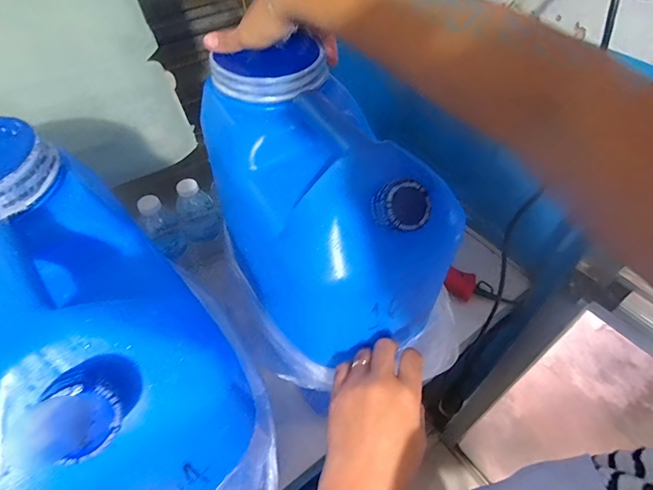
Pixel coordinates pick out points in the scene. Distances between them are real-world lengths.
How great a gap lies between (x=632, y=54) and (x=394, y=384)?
0.469 m

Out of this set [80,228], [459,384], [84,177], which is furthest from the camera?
[459,384]

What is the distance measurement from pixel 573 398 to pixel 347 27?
5.400 feet

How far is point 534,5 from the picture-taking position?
0.515 metres

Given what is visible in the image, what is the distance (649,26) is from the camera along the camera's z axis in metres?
0.418

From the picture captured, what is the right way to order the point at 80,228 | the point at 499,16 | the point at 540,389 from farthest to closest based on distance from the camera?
1. the point at 540,389
2. the point at 80,228
3. the point at 499,16

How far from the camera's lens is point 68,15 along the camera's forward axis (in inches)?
16.74

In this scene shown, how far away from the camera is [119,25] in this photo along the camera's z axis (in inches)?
17.89

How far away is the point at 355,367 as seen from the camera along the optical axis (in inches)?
13.27

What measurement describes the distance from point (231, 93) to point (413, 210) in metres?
0.229

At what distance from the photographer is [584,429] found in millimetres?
1391

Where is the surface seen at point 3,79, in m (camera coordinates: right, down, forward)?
(-0.353, -0.181, 0.423)

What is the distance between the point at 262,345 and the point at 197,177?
306 mm

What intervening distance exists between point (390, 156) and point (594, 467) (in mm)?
254

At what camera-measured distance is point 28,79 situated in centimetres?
43.8

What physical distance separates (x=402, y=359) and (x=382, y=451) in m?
0.075

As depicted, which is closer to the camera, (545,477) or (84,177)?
(545,477)

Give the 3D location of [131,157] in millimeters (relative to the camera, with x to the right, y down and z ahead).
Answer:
(-288, -129, 572)

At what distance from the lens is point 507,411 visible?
1.394 meters

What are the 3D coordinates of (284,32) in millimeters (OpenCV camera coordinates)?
(-37, -189, 345)

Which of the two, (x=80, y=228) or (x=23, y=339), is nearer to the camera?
(x=23, y=339)

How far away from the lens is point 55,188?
31.8cm

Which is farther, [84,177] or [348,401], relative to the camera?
[84,177]
